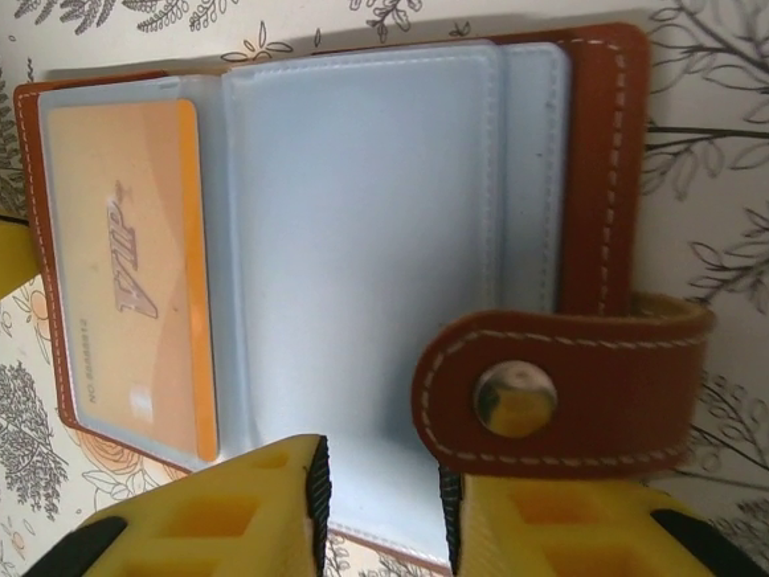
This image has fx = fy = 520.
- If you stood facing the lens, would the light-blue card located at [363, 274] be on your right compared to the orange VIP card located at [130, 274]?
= no
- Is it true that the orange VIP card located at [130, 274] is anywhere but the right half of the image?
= yes
